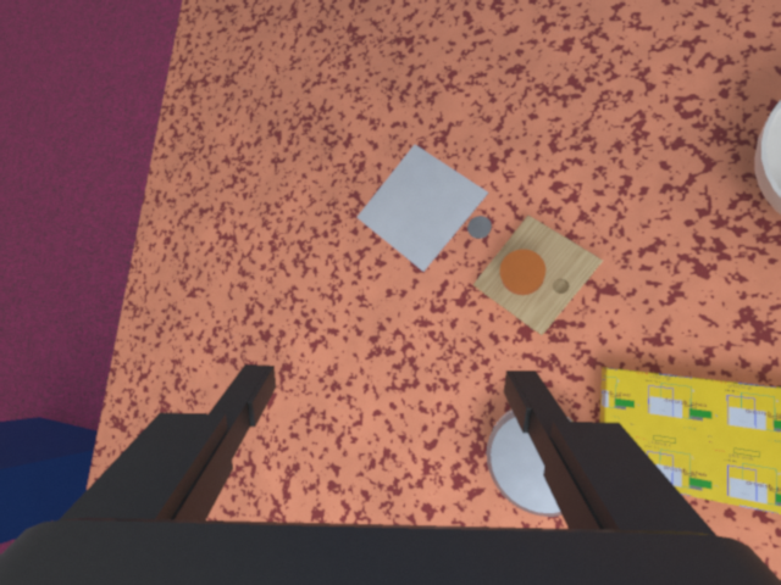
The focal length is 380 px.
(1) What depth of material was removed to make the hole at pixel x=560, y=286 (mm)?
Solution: 6
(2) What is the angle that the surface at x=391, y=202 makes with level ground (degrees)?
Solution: 0
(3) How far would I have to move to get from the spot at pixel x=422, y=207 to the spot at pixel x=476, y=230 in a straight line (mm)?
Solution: 66
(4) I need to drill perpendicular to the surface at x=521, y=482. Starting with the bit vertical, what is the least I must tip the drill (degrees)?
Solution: 0
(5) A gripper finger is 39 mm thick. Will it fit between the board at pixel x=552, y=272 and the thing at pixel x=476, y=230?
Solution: No.
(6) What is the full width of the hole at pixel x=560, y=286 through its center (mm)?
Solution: 14
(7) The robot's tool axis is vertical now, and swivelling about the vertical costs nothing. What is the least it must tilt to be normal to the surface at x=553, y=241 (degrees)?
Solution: 0
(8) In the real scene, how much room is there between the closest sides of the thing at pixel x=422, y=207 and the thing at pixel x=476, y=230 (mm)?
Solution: 4
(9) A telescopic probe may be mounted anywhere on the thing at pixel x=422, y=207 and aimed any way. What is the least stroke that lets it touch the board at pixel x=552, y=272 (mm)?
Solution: 49
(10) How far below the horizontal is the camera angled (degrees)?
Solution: 68
